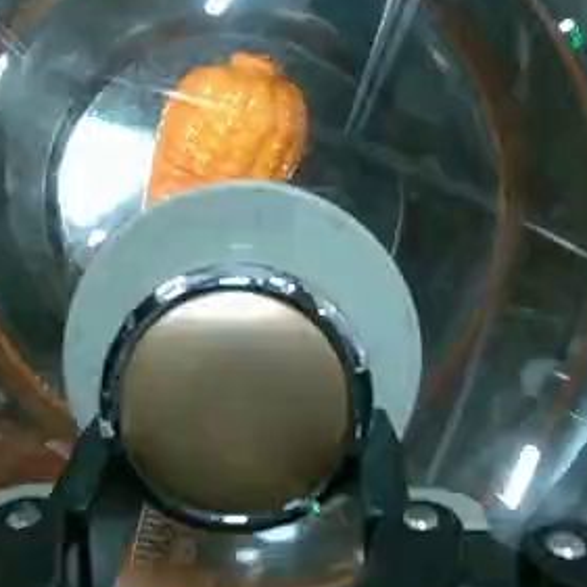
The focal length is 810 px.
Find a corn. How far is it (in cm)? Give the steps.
Pixel: (224, 124)
Endpoints: (158, 132), (306, 109)
Apparent size = √((306 - 158)² + (132 - 109)²) = 150 px
Physical size ≈ 4.5 cm
Distance from the camera = focal length · physical size / apparent size = 810 · 4.5 / 150 = 24.3 cm
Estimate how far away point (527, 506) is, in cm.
20.7
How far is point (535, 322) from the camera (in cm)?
21.8
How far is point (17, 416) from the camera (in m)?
0.224
